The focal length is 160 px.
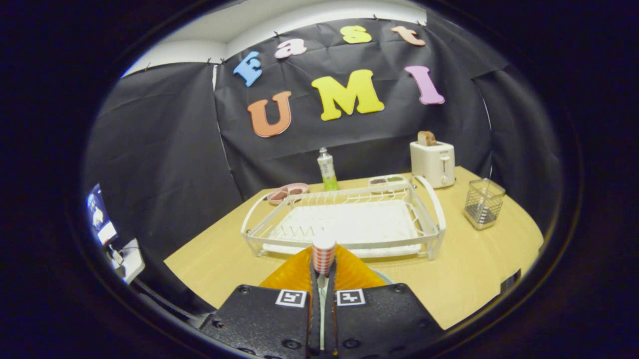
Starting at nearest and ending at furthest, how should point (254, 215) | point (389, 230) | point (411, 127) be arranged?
point (389, 230)
point (254, 215)
point (411, 127)

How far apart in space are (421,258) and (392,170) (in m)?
0.637

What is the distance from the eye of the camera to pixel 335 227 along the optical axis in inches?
15.95

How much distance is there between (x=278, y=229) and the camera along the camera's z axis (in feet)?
1.439

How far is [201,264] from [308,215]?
0.402 metres

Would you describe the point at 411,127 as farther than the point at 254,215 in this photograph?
Yes

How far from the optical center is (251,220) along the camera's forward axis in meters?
0.544

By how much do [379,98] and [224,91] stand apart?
0.996 meters

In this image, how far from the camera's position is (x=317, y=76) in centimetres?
68.8

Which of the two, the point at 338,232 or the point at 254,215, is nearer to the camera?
the point at 338,232

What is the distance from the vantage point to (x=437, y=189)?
1.625ft

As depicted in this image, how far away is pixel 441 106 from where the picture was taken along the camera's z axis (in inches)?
23.21

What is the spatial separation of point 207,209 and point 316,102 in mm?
919

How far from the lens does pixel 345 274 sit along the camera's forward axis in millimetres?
88

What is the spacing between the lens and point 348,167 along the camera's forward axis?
0.834 m

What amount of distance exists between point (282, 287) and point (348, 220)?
1.212 ft

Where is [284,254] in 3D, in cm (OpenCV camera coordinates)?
(-9.6, 19.5, 34.5)

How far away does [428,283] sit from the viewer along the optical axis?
0.153 metres

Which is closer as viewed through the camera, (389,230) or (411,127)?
(389,230)

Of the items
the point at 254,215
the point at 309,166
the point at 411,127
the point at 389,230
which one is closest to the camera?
the point at 389,230

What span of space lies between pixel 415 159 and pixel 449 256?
1.849 feet

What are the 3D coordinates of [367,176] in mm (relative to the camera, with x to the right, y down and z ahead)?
(229, -41, 827)

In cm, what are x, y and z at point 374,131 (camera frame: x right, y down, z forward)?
(25.0, -30.0, 73.9)
